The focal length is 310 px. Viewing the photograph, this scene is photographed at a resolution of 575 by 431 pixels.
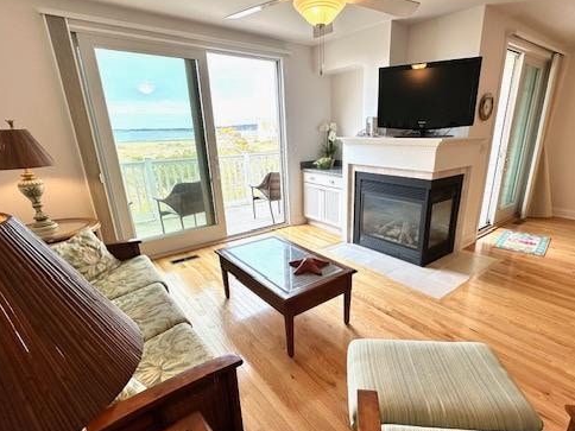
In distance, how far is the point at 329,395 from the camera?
1575 millimetres

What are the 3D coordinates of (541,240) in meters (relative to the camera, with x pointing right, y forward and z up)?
(3.09, 3.39, -0.31)

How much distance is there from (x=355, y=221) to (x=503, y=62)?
2163 millimetres

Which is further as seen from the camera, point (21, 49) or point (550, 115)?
point (550, 115)

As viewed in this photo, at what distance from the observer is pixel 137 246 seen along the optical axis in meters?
2.33

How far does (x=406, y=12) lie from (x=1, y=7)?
2.82 metres

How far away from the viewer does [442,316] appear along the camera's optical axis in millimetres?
2158

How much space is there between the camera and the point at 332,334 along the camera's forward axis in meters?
2.05

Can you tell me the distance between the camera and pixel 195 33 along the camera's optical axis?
10.5ft

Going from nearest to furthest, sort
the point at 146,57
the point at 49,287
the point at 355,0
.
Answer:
the point at 49,287, the point at 355,0, the point at 146,57

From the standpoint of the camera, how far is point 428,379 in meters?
1.09

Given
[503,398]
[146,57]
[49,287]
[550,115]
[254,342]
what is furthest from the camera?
[550,115]

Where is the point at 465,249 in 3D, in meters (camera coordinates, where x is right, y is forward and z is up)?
(2.03, 3.26, -0.40)

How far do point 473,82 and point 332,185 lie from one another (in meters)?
1.86

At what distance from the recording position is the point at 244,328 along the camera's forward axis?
2196mm

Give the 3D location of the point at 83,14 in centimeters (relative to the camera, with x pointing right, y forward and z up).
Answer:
(-159, 271, 158)

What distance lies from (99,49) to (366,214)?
9.64ft

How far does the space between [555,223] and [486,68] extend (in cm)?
270

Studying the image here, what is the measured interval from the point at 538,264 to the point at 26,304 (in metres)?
3.78

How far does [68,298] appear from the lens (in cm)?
46

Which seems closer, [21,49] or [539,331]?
[539,331]

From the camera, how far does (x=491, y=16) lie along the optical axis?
2.65 m

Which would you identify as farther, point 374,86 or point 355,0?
point 374,86
